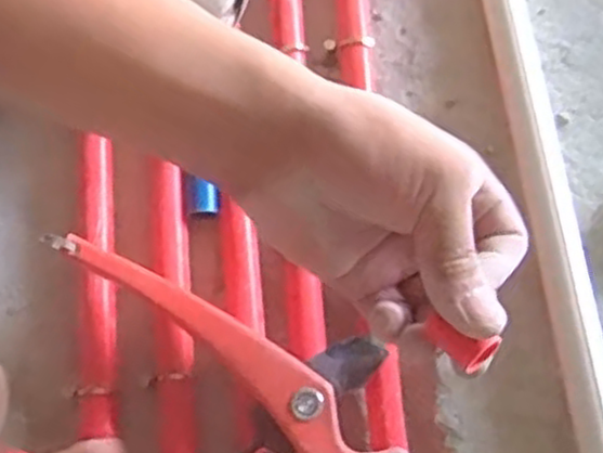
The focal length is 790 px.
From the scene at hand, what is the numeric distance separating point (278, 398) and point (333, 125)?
16.7 cm

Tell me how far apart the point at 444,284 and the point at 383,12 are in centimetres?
27.1

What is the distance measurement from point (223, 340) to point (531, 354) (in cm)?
17.8

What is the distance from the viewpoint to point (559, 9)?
0.530 meters

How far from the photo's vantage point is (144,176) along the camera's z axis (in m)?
0.471

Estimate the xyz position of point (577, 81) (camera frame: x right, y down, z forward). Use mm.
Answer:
(181, -95, 509)

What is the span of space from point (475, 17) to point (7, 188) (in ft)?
1.051

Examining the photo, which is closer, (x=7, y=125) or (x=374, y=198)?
(x=374, y=198)

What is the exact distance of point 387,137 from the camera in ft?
1.010

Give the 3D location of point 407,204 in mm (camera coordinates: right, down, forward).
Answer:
(42, -9, 308)

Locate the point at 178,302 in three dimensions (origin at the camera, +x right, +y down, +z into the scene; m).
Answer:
(-0.066, 0.041, 0.425)

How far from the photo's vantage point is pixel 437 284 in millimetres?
312

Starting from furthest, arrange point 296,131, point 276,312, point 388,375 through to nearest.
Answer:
point 276,312
point 388,375
point 296,131

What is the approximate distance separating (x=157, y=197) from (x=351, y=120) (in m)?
0.193

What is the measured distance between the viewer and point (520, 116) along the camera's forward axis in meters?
0.486

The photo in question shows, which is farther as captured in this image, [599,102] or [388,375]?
[599,102]

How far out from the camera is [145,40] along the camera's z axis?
314 millimetres

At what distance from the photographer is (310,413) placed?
41.0 cm

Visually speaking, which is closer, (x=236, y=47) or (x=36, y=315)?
(x=236, y=47)

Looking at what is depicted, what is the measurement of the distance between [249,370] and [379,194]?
15.0cm

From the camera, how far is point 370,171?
1.007ft

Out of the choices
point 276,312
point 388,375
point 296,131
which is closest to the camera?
point 296,131

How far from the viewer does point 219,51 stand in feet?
1.039
